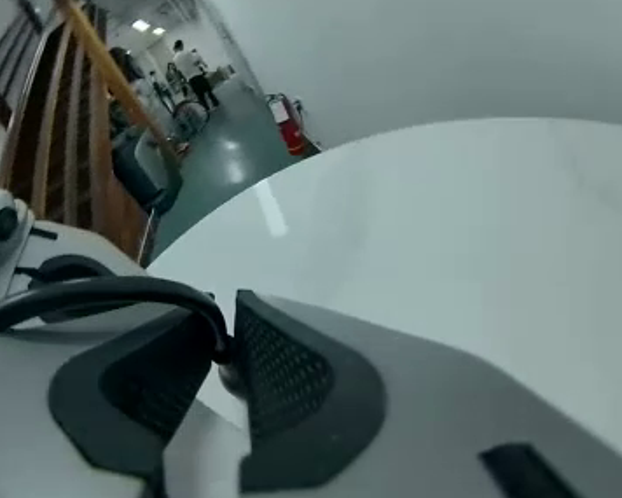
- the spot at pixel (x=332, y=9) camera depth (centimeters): 46
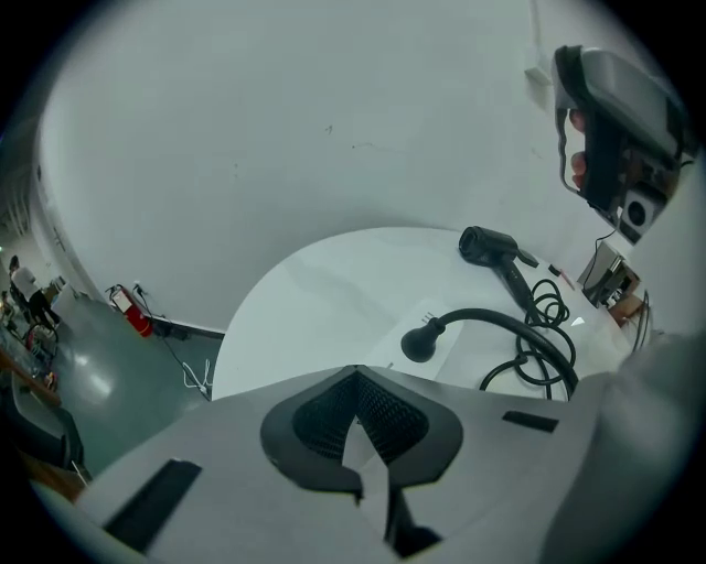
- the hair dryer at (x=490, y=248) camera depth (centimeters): 27
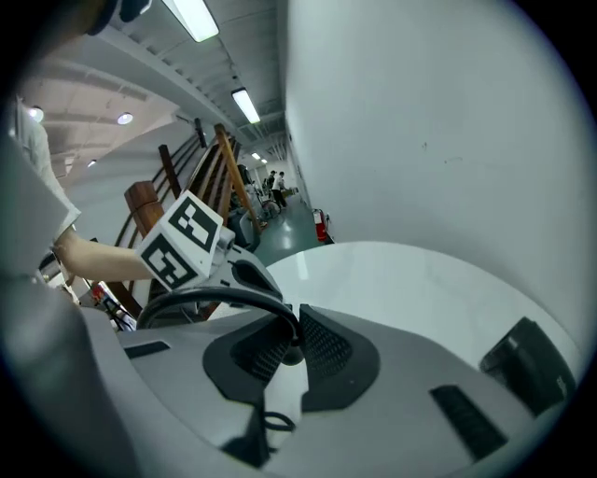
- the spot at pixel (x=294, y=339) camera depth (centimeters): 10
